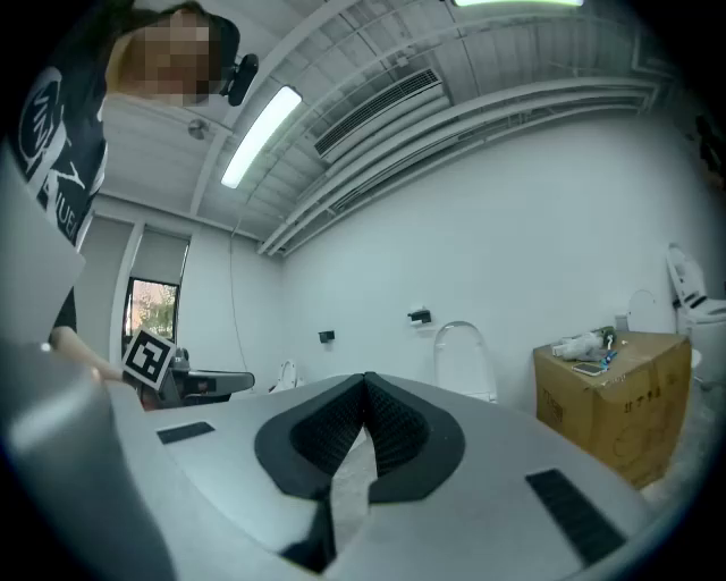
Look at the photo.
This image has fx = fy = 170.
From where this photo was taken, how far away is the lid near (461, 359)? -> 0.99 m.
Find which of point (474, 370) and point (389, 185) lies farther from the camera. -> Point (389, 185).
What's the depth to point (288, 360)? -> 1.88 m.
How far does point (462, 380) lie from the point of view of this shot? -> 0.94 m.
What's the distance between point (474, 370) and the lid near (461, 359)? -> 0.11 m.
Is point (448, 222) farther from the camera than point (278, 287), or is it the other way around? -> Point (278, 287).
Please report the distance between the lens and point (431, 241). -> 1.44 m.
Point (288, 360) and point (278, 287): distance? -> 1.31 m.
